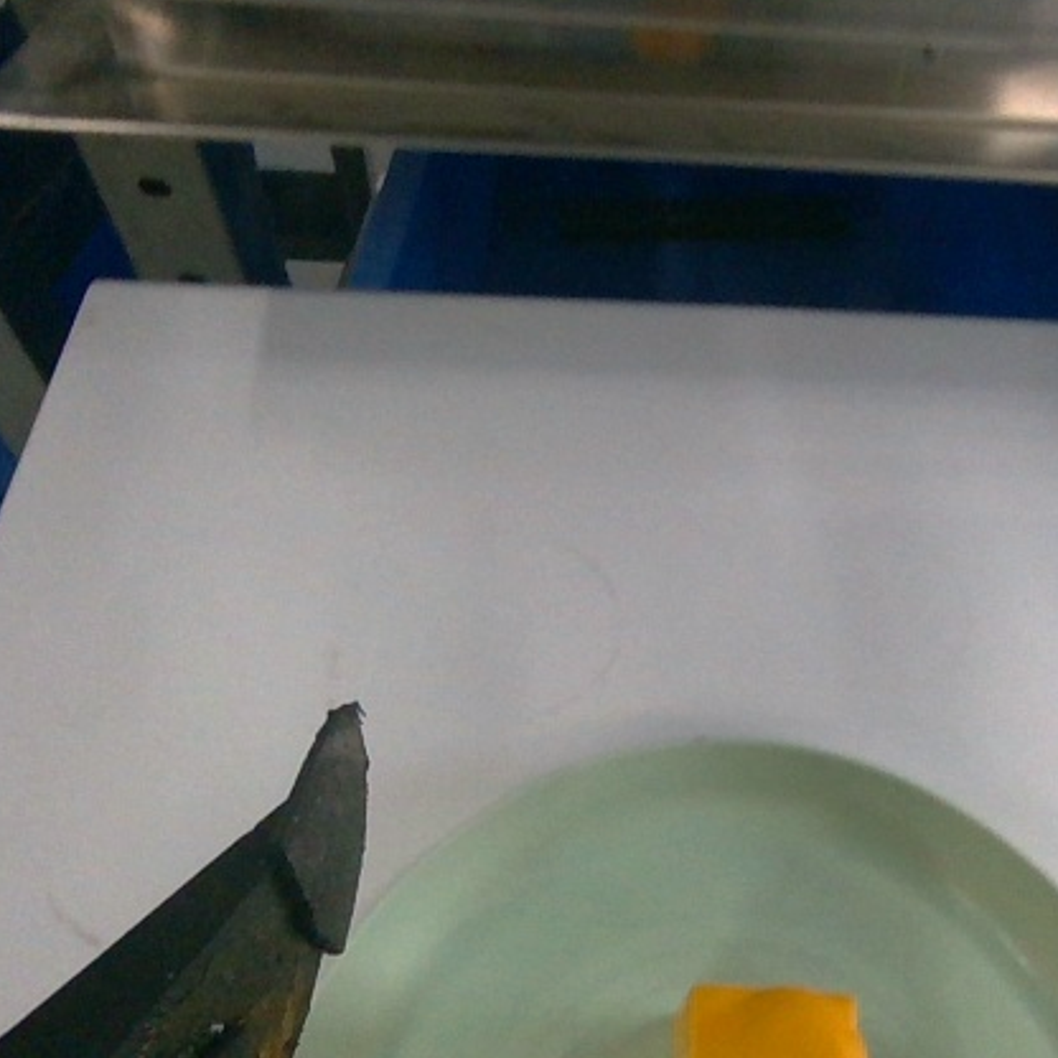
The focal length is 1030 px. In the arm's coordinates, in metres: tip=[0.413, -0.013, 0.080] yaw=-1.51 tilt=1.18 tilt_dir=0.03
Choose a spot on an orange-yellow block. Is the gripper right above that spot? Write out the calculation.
Orange-yellow block: pixel (771, 1056)
Where the gripper would land: (710, 1044)
Offset right in the picture ≈ 0.010 m
Offset up in the picture ≈ -0.003 m
Picture right, in the arm's axes = (cos(yaw), sin(yaw)) = (cos(-1.51), sin(-1.51)) = (0.061, -0.998)
Picture up, in the arm's axes = (-sin(yaw), cos(yaw)) = (0.998, 0.061)
Move = offset right * picture right + offset up * picture up = 0.010 * (0.061, -0.998) + (-0.003) * (0.998, 0.061) = (-0.002, -0.010) m
New position = tip + move = (0.413, -0.013) + (-0.002, -0.010) = (0.411, -0.023) m
Distance to move = sqrt((-0.002)^2 + (-0.010)^2) = 0.010 m
Lined up (within 0.02 m)? 0.010 < 0.02, so yes
